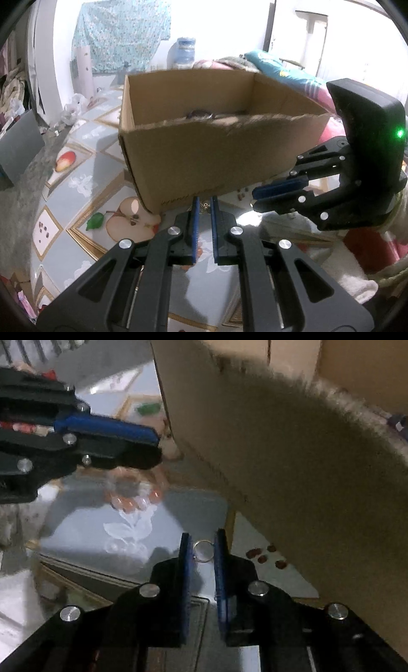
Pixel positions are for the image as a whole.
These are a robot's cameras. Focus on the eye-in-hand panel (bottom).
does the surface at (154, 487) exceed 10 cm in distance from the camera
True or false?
True
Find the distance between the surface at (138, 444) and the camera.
14.7 cm
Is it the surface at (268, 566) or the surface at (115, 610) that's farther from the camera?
The surface at (268, 566)
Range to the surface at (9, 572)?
17.8 cm
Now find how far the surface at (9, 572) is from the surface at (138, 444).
16.9 cm
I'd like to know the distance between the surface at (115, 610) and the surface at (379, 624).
13.1 cm
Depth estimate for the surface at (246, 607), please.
8.1 cm
